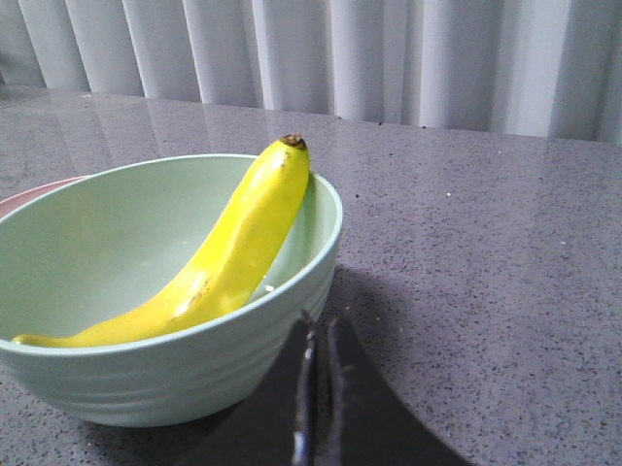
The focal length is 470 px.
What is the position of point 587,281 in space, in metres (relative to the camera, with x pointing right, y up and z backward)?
(0.194, -0.041, -0.342)

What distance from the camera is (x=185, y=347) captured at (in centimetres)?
17.7

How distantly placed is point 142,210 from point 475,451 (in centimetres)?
25.2

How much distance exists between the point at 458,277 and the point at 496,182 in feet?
0.59

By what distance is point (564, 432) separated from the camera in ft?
0.78

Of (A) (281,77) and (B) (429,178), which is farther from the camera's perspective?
(A) (281,77)

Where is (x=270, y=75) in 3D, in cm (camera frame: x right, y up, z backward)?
(-7.1, 23.8, -76.9)

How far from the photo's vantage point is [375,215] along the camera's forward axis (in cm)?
45.1

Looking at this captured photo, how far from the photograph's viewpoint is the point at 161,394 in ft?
0.62

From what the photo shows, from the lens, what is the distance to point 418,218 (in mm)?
438

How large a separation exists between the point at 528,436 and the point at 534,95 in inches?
18.51

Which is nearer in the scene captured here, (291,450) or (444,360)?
(291,450)

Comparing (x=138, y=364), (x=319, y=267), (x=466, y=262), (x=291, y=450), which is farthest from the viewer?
(x=466, y=262)

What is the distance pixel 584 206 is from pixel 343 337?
0.42 meters

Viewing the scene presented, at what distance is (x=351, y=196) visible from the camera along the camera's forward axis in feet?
1.60

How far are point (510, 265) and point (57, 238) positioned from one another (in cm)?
31.6

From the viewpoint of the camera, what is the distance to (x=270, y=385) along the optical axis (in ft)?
0.27

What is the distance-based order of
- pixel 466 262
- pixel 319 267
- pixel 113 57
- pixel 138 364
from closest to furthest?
pixel 138 364, pixel 319 267, pixel 466 262, pixel 113 57

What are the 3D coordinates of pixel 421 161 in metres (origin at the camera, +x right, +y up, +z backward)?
(0.125, 0.072, -0.558)

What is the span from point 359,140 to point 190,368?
0.49m

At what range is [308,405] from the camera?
0.08m

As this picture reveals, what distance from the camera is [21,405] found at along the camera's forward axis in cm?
27.6

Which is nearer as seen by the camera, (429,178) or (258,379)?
(258,379)
